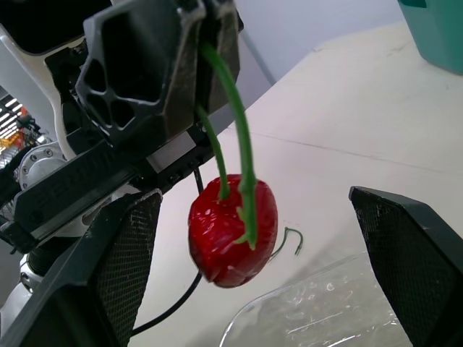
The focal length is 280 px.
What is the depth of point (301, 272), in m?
0.311
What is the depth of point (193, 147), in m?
0.111
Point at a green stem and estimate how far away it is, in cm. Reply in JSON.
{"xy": [224, 193], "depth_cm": 8.5}
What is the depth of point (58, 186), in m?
0.093
